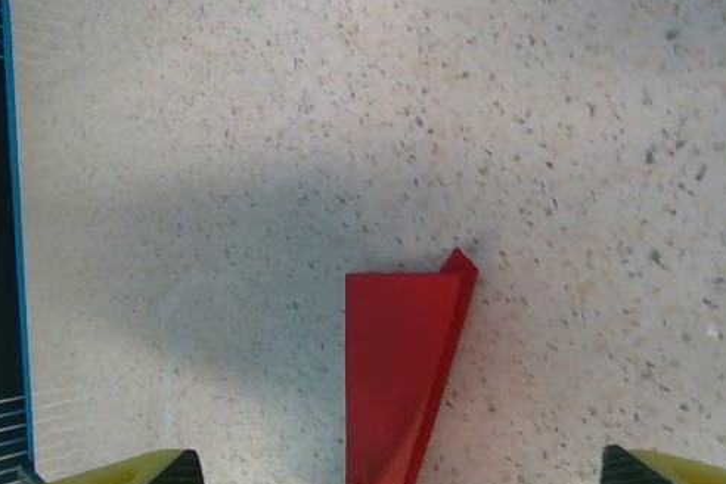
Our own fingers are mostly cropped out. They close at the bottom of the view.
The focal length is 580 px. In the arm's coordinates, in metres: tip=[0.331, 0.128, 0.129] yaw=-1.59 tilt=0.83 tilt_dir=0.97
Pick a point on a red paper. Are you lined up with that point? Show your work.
Red paper: pixel (399, 362)
Going straight down, the gripper lands at: (663, 359)
Gap right in the image ≈ -0.108 m
Gap up in the image ≈ -0.015 m
Image right, in the arm's axes = (cos(yaw), sin(yaw)) = (cos(-1.59), sin(-1.59)) = (-0.019, -1.000)
Image up, in the arm's axes = (-sin(yaw), cos(yaw)) = (1.000, -0.019)
Move = gap right * image right + gap up * image up = -0.108 * (-0.019, -1.000) + (-0.015) * (1.000, -0.019) = (-0.013, 0.108) m
Target = tip + move = (0.331, 0.128) + (-0.013, 0.108) = (0.318, 0.236) m
Distance to move = sqrt((-0.013)^2 + 0.108^2) = 0.109 m
Lined up (within 0.02 m)? 0.109 >= 0.02, so no
